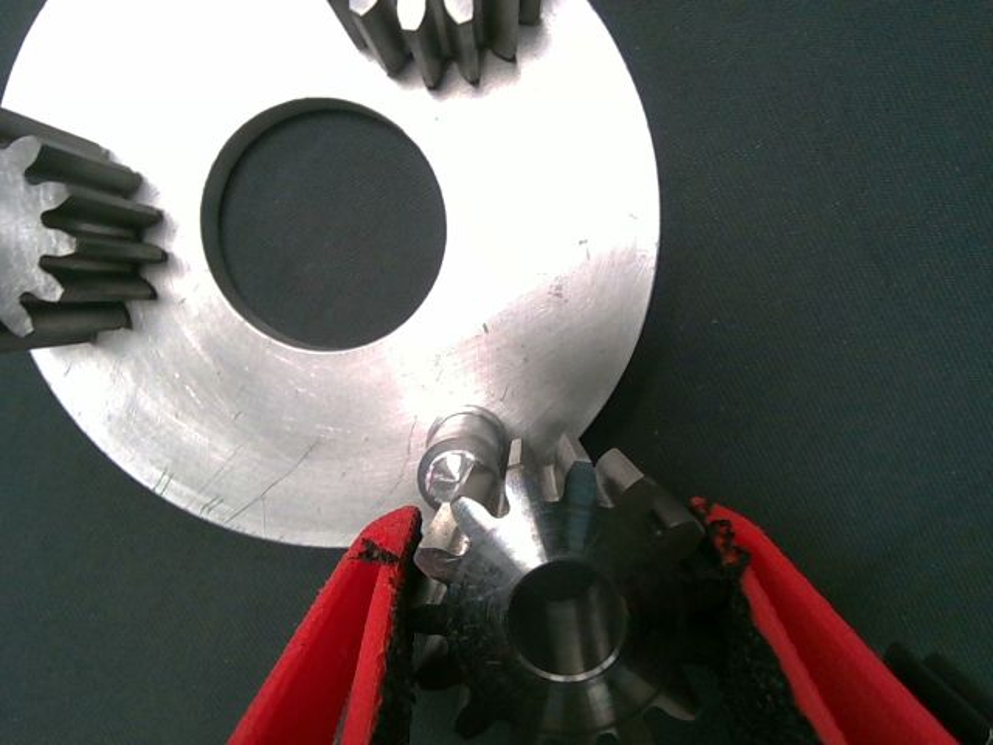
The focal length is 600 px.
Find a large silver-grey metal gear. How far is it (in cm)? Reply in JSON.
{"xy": [553, 606], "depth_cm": 7.6}
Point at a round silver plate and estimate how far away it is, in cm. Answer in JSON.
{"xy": [281, 441], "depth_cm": 12.8}
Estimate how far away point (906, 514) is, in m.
0.139
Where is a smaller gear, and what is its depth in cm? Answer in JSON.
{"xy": [436, 31], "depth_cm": 10.2}
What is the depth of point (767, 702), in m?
0.067
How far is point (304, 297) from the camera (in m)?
0.130
